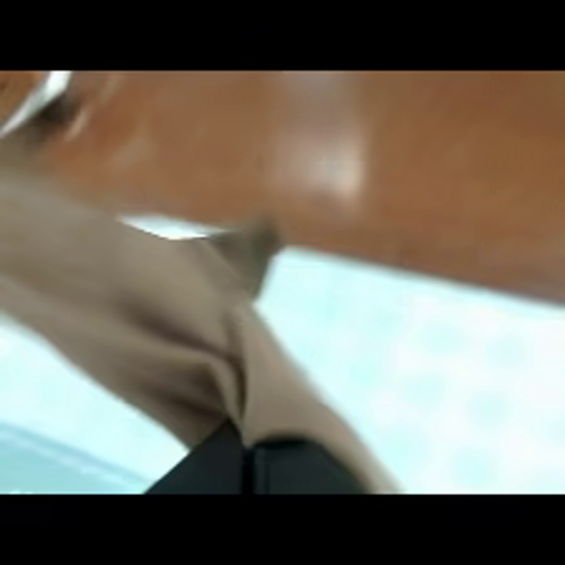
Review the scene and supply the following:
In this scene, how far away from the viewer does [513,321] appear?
732 mm

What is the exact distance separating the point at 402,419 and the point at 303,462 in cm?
58.4

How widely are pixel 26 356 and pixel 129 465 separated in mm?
254

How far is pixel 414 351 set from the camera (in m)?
0.74

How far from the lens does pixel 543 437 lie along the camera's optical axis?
654 millimetres

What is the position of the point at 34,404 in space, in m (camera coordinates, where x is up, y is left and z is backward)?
(-0.127, 0.295, -0.809)

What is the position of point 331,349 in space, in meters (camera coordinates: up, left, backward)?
(-0.047, -0.115, -0.769)

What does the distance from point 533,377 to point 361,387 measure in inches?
7.90

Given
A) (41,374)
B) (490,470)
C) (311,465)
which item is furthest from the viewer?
(41,374)

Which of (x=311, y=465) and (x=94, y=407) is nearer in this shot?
(x=311, y=465)

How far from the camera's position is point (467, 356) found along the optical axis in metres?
0.72

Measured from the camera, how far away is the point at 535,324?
0.72 m

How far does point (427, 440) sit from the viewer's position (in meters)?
0.68

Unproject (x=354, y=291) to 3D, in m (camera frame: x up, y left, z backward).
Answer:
(0.032, -0.153, -0.813)

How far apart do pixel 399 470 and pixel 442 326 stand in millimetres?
201

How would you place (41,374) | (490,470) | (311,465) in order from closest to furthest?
(311,465) → (490,470) → (41,374)

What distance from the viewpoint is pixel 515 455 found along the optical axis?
0.65 metres

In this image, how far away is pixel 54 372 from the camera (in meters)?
0.83

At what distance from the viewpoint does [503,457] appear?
65.3 cm

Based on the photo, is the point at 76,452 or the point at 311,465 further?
the point at 76,452

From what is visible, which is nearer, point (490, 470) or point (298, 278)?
point (490, 470)

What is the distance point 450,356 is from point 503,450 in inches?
5.04

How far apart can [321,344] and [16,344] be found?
1.507 feet
